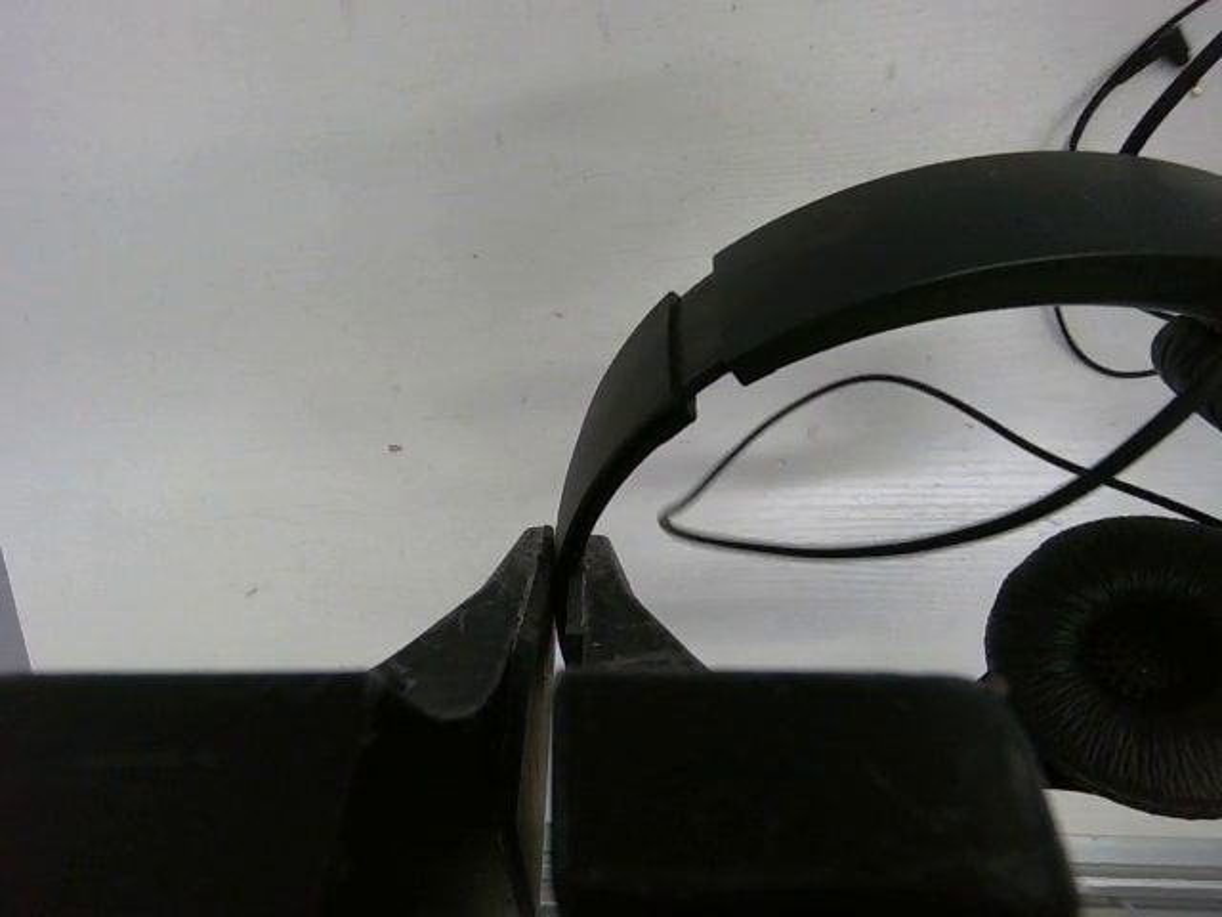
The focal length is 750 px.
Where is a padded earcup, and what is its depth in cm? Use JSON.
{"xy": [1104, 621], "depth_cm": 17.4}
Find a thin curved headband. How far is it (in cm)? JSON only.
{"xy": [986, 234], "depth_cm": 8.2}
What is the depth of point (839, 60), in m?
0.307
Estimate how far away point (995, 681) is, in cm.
18.1
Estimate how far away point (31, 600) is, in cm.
43.1
